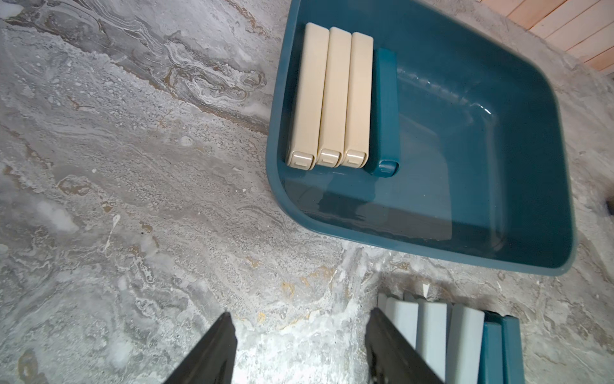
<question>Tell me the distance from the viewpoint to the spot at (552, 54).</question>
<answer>42.2 cm.</answer>
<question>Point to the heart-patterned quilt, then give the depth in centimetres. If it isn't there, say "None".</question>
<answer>None</answer>
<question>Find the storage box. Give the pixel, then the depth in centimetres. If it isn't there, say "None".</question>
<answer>(465, 149), 29.8 cm</answer>
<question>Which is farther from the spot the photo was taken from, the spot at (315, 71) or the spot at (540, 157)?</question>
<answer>The spot at (540, 157).</answer>
